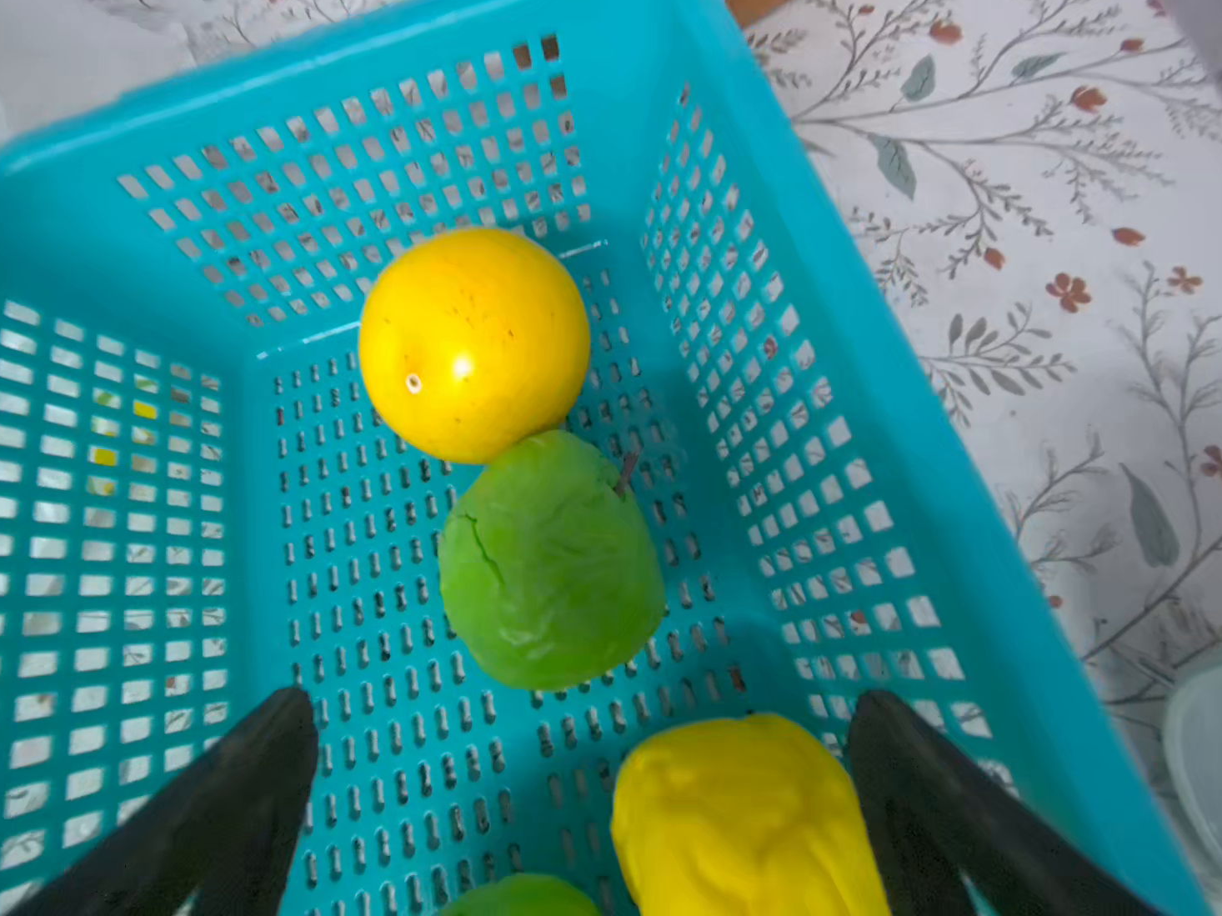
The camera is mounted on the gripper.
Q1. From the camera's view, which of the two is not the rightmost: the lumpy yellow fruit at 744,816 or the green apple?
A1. The green apple

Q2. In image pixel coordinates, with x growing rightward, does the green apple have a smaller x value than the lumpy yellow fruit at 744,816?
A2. Yes

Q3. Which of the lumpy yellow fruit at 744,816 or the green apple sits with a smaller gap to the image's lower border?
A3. The lumpy yellow fruit

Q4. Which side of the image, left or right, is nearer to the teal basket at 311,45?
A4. Left

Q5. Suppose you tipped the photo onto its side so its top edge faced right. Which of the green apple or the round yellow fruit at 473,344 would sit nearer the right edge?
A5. The round yellow fruit

